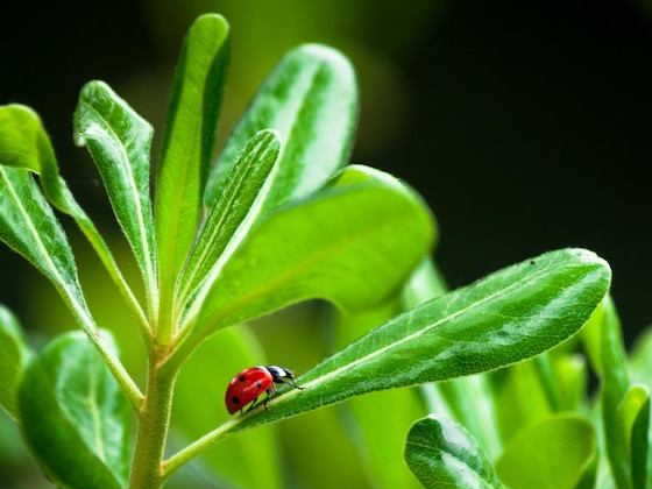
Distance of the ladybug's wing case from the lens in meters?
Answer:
about 0.159 m
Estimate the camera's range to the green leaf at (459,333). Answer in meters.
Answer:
about 0.143 m
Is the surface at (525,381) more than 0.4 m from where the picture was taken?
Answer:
no
